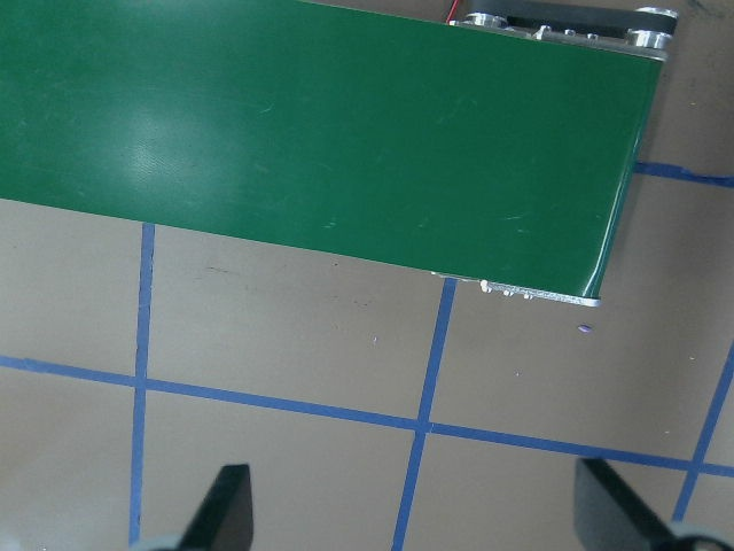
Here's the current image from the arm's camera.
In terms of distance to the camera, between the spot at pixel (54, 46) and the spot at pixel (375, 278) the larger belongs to the spot at pixel (375, 278).
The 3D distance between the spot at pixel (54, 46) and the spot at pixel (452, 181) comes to 0.260 m.
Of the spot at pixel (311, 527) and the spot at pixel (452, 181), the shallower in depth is the spot at pixel (452, 181).
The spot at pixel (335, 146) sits 0.333 m from the camera.
